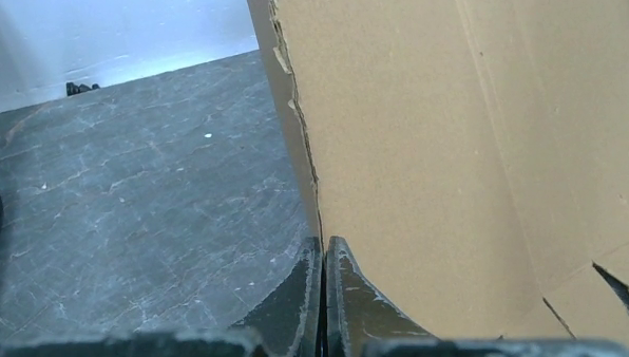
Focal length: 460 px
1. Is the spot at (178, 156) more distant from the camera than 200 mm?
yes
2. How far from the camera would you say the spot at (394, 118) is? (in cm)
I'd estimate 23.7 cm.
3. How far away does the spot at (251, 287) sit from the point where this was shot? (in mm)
Roughly 342 mm.
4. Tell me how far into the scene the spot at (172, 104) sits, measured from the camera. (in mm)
Close to 523 mm.
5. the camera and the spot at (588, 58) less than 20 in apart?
yes
